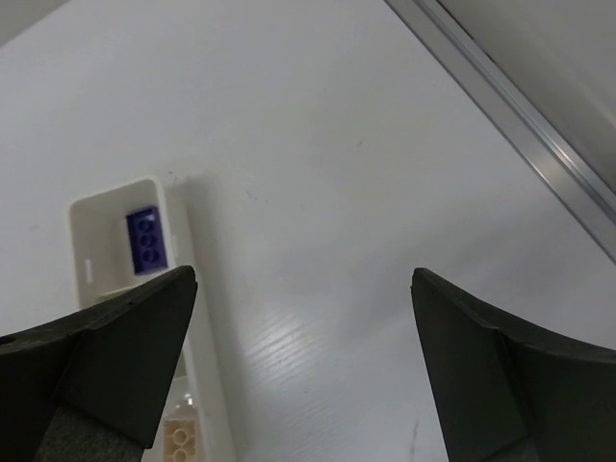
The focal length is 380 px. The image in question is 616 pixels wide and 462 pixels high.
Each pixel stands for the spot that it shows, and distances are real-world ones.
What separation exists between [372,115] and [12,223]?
40.9cm

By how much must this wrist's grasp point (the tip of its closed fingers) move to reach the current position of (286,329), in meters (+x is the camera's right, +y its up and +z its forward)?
(-0.022, -0.073, 0.196)

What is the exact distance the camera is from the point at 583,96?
0.348 meters

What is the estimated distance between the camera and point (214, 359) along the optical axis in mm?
339

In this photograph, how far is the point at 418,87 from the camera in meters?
0.373

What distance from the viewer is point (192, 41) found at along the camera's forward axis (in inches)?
16.76

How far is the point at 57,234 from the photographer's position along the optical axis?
40.1 centimetres

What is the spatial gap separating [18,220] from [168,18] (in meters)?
0.285

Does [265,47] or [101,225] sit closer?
[101,225]

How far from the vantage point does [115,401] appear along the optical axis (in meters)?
0.092

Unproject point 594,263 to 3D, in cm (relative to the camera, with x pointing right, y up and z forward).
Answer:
(23.8, -3.0, 32.1)

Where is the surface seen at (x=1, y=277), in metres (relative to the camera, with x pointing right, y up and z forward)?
(-0.339, -0.053, 0.402)

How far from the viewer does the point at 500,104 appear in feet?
1.213

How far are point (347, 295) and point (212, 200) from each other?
0.540 feet

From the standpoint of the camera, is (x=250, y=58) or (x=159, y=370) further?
(x=250, y=58)

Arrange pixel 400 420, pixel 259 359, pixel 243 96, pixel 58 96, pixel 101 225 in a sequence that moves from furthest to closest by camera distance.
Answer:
pixel 58 96, pixel 243 96, pixel 101 225, pixel 259 359, pixel 400 420

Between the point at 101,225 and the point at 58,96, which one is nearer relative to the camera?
the point at 101,225

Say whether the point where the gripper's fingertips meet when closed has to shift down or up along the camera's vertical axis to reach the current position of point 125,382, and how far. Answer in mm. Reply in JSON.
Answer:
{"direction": "down", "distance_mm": 21}

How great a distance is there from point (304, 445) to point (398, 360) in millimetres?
109

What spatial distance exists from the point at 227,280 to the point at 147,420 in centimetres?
25.5

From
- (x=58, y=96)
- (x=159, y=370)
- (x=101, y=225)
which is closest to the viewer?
(x=159, y=370)

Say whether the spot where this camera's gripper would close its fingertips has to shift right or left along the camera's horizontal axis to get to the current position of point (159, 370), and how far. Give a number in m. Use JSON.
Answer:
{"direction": "left", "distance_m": 0.043}

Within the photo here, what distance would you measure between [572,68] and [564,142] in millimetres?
66

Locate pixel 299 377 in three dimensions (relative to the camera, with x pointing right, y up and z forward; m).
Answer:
(-0.015, -0.133, 0.335)

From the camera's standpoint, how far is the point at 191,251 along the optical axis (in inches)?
13.94

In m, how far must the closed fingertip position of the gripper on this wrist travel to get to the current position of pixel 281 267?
0.210

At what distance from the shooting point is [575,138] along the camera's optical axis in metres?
0.371
